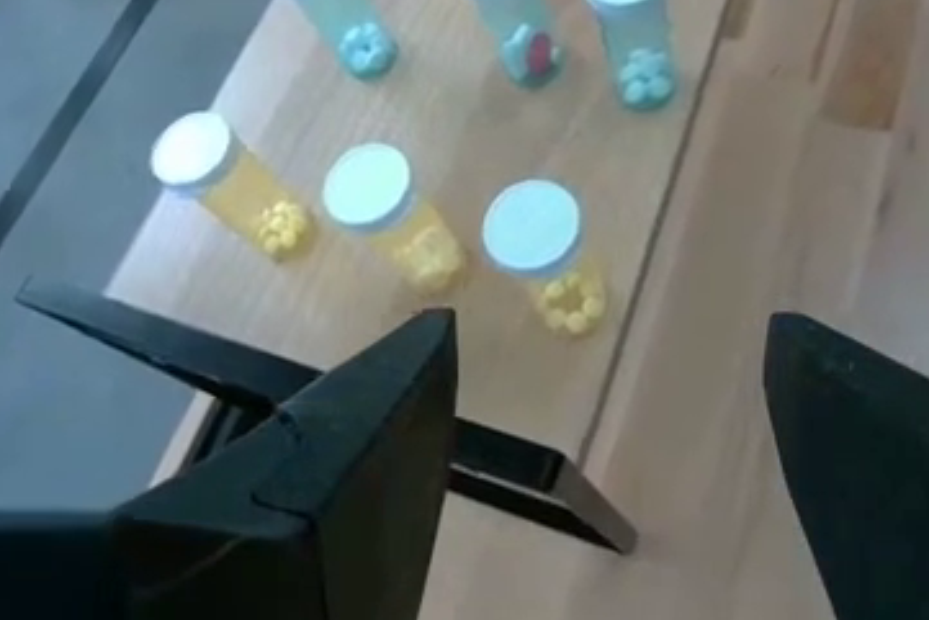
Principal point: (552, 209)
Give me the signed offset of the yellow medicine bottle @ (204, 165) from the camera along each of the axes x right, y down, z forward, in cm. (-10.6, -1.3, 25.5)
